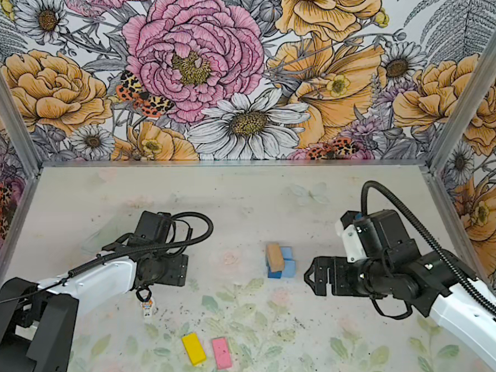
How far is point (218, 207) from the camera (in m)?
1.134
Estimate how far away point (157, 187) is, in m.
1.182
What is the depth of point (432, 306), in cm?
53.5
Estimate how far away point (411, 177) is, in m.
1.226
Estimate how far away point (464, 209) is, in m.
1.156
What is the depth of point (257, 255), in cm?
104.7
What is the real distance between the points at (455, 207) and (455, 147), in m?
0.168
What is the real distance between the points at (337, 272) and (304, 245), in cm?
35.2
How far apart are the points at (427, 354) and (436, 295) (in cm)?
44.8
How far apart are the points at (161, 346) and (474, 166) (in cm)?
91.2
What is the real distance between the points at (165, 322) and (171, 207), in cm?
32.4
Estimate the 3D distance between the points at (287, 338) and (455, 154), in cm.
73.4
